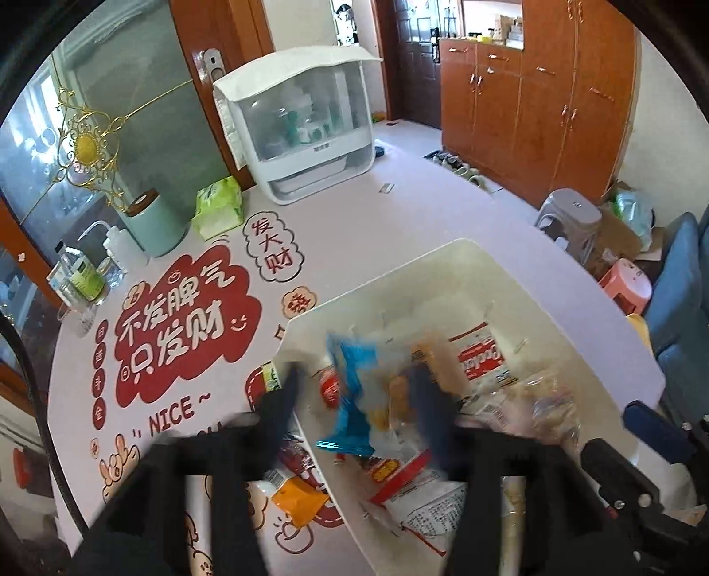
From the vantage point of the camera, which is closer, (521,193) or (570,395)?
(570,395)

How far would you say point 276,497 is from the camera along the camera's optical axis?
0.687 feet

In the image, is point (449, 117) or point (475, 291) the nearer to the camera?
point (475, 291)

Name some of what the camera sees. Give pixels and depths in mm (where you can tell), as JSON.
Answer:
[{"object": "white bin", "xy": [470, 266], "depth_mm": 295}, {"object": "blue snack packet", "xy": [350, 399]}]

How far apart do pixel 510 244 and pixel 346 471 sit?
0.393 m

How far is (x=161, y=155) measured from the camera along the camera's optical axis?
1.486ft

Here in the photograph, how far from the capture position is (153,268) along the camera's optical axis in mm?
489

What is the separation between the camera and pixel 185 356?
0.344 metres

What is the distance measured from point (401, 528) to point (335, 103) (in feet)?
2.031

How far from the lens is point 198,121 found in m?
0.451

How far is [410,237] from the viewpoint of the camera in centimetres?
41.6

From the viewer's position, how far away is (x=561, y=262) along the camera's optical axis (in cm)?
34.3

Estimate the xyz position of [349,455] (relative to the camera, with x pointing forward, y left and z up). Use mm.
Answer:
(229, 3, -146)

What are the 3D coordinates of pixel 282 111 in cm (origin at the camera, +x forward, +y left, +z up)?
(38.3, 12.2, 33.1)

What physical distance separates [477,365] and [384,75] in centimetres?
320.9

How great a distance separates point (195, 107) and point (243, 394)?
603 millimetres

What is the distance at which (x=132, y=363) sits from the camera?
0.348m

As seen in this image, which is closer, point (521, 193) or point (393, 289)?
point (393, 289)
